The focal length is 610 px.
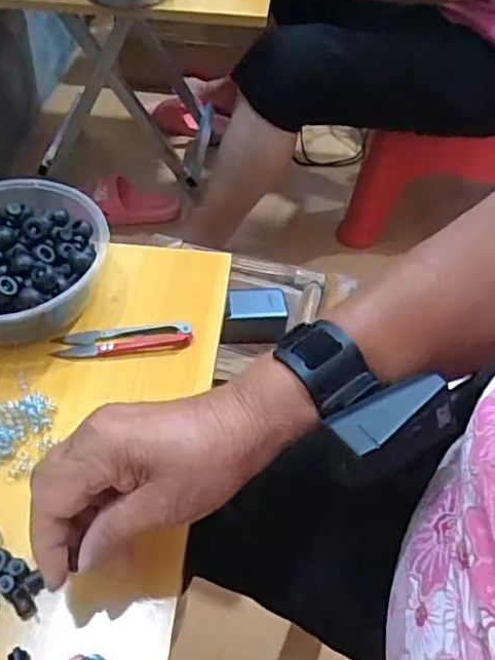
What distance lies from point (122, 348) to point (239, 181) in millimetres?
712

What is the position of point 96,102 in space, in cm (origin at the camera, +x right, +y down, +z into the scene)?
(-35.1, -52.8, 137.4)

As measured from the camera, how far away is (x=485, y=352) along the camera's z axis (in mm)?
331

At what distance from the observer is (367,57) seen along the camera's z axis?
90.8 centimetres

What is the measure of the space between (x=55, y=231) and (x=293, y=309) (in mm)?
469

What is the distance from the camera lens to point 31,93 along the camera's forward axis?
1337mm

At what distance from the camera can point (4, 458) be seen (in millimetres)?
388

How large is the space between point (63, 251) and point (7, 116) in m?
0.954

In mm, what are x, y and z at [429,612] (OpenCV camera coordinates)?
(85, 132, 295)

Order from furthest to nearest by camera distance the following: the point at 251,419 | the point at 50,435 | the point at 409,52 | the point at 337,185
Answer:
the point at 337,185 > the point at 409,52 > the point at 50,435 > the point at 251,419

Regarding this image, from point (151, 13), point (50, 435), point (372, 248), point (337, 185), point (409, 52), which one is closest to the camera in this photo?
point (50, 435)

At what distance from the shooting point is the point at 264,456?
0.312 meters

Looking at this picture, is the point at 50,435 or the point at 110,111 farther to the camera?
the point at 110,111

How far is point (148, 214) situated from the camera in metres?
1.247

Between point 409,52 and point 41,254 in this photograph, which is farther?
point 409,52

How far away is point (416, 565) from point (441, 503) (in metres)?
0.035

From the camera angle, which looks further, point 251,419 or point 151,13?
point 151,13

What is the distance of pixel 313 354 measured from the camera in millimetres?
319

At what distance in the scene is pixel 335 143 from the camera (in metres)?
1.433

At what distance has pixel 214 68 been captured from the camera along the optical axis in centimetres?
150.6

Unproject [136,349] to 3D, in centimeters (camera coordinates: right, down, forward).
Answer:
(-8.2, 1.4, 44.1)

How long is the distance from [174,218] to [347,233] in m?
0.359

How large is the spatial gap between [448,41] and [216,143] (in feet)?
2.200
